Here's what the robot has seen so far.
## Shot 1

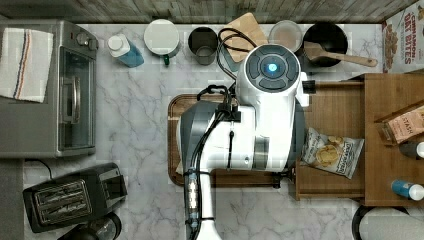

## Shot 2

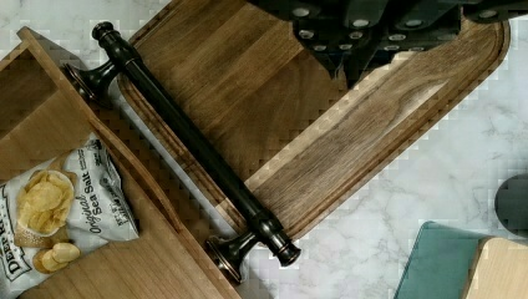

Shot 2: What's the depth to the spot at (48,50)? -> 38.0 cm
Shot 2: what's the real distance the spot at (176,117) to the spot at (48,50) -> 14.2 cm
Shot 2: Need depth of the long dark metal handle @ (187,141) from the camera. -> 37.9 cm
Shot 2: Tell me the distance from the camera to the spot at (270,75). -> 45.3 cm
